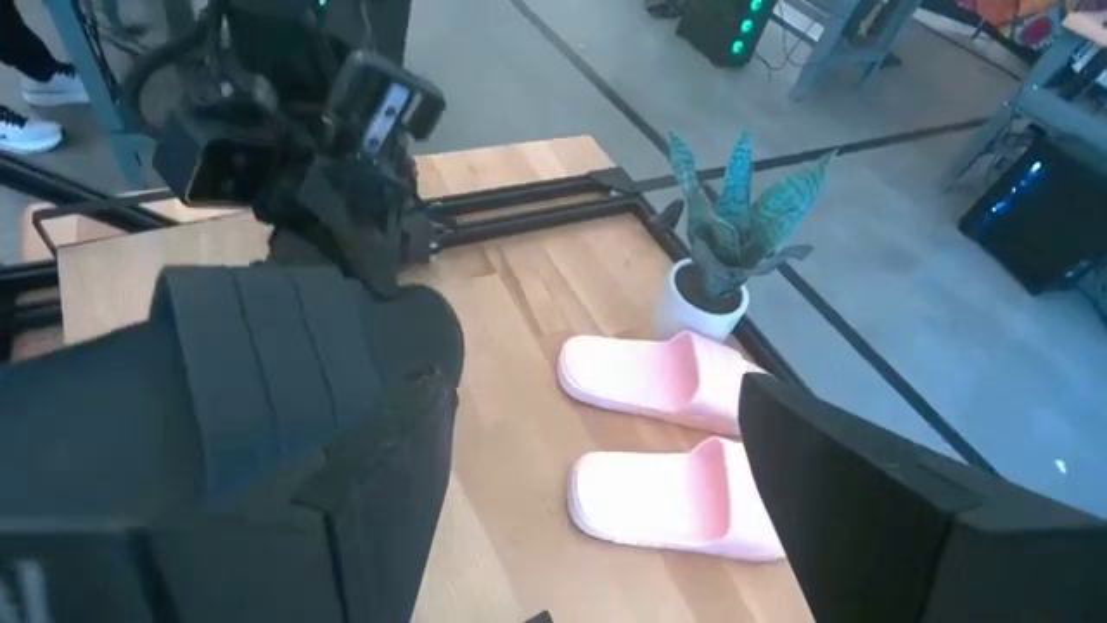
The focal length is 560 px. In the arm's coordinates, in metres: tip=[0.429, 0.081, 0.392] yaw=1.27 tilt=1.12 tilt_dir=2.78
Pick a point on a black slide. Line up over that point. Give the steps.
Black slide: pixel (313, 381)
Going straight down, the gripper lands: below the picture
Offset right in the picture ≈ -0.092 m
Offset up in the picture ≈ 0.066 m
Picture right, in the arm's axes = (cos(yaw), sin(yaw)) = (cos(1.27), sin(1.27)) = (0.296, 0.955)
Picture up, in the arm's axes = (-sin(yaw), cos(yaw)) = (-0.955, 0.296)
Move = offset right × picture right + offset up × picture up = -0.092 × (0.296, 0.955) + 0.066 × (-0.955, 0.296) = (-0.090, -0.068) m
New position = tip + move = (0.429, 0.081) + (-0.090, -0.068) = (0.339, 0.013) m
Length of the move = √((-0.090)² + (-0.068)²) = 0.113 m
Lined up already (within 0.02 m)? 0.113 ≥ 0.02, so no
